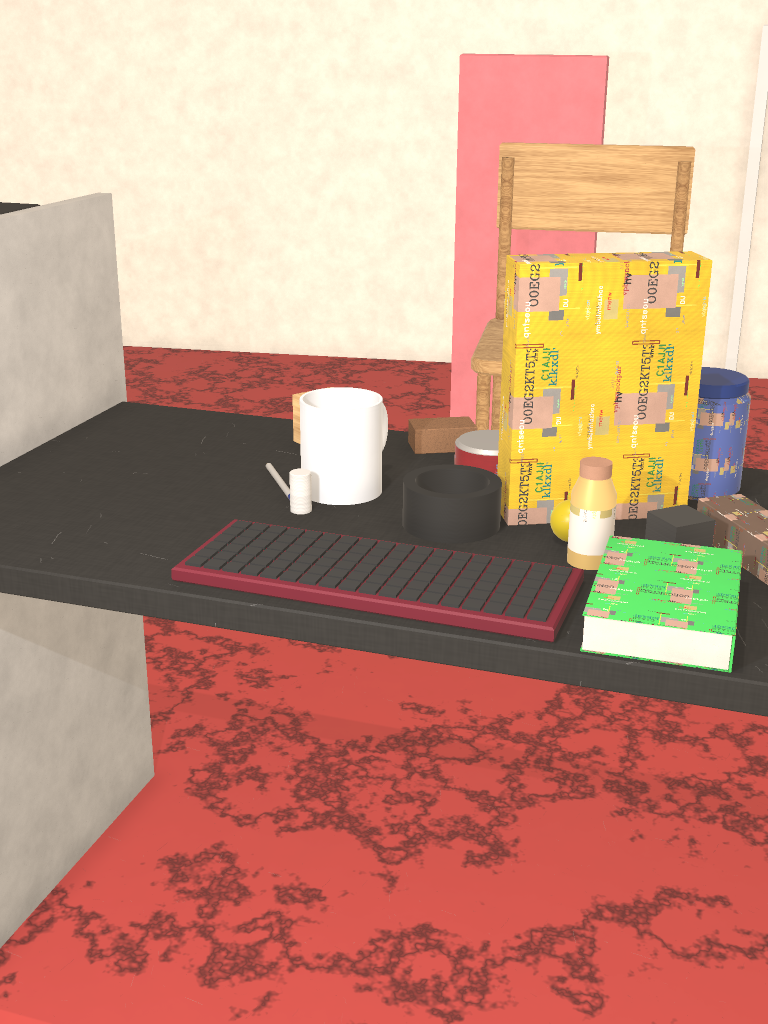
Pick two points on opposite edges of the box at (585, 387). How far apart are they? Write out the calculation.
True span ≈ 20.0 cm
Edges: (501, 384), (698, 392)
Apparent span = sqrt((698 - 501)^2 + (392 - 384)^2) = 197 px
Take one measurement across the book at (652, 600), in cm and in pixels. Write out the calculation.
True span ≈ 12.0 cm
Edges: (590, 593), (737, 611)
Apparent span = sqrt((737 - 590)^2 + (611 - 593)^2) = 148 px
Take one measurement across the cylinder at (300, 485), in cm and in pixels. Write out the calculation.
True span ≈ 4.8 cm
Edges: (300, 469), (301, 514)
Apparent span = sqrt((301 - 300)^2 + (514 - 469)^2) = 45 px
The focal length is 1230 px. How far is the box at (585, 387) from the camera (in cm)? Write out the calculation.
Depth = focal length * true span / apparent span = 1230 * 20.0 / 197 = 124.9 cm
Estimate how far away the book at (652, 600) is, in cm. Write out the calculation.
Depth = focal length * true span / apparent span = 1230 * 12.0 / 148 = 99.7 cm
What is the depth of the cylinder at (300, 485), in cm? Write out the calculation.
Depth = focal length * true span / apparent span = 1230 * 4.8 / 45 = 131.2 cm
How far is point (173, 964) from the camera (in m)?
1.528
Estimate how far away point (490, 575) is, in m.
1.112
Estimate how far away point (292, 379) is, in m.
4.064
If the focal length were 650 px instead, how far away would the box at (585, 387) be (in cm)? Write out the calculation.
Depth = focal length * true span / apparent span = 650 * 20.0 / 197 = 66.0 cm
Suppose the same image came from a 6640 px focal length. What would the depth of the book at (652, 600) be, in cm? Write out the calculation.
Depth = focal length * true span / apparent span = 6640 * 12.0 / 148 = 538.4 cm
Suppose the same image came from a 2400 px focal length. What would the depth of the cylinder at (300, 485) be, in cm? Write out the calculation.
Depth = focal length * true span / apparent span = 2400 * 4.8 / 45 = 256.0 cm
